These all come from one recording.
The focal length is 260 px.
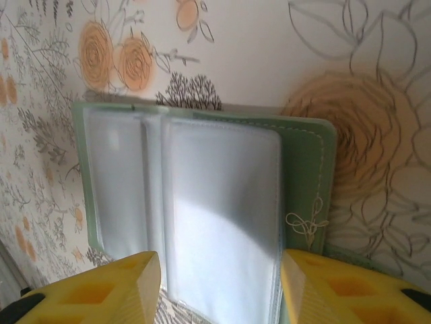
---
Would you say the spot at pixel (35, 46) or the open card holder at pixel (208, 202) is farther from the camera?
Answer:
The spot at pixel (35, 46).
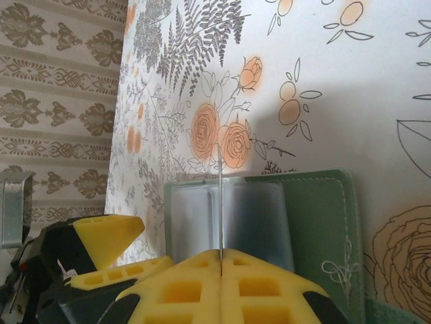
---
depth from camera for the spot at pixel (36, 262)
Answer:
18.4 cm.
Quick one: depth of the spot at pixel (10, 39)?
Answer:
44.1 cm.
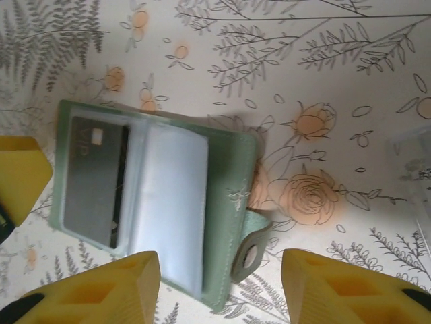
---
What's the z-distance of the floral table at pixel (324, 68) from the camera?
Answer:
12.8 cm.
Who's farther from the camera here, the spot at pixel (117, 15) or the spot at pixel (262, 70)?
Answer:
The spot at pixel (117, 15).
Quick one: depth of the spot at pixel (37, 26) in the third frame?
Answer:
22.3 cm.
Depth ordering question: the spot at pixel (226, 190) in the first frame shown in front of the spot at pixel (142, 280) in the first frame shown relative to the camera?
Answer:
No.
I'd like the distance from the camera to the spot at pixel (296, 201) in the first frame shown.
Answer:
9.0 cm.
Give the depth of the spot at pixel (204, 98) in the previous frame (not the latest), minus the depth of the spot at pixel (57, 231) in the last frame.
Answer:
-3.5 cm.
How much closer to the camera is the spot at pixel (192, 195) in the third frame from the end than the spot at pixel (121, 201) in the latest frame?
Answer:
5.9 cm.
